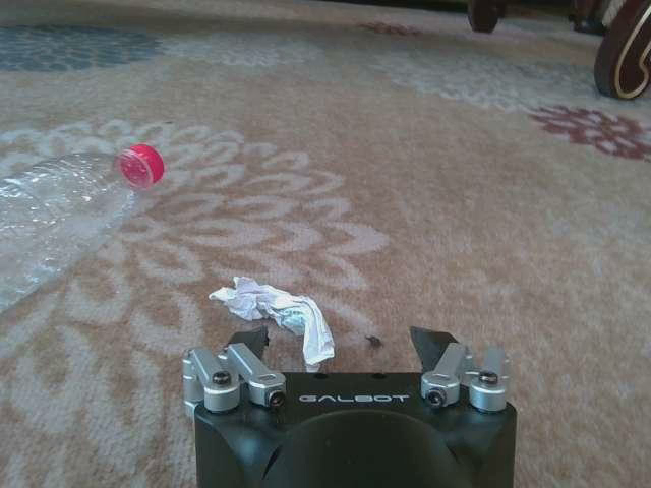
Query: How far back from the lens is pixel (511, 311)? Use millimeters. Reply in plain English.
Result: The range from the camera to pixel (511, 311) is 256 mm.
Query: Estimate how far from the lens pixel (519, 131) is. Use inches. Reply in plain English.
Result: Measured from the camera, pixel (519, 131) is 21.1 in away.
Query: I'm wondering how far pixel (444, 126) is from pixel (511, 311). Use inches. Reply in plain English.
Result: Going straight from pixel (511, 311) to pixel (444, 126) covers 13.4 in.
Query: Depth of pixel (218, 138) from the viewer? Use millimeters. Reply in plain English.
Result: From the viewpoint of this photo, pixel (218, 138) is 436 mm away.
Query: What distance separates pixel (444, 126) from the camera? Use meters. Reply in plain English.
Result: The distance between the lens and pixel (444, 126) is 0.528 m.
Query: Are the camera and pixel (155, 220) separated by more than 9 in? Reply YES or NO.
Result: YES
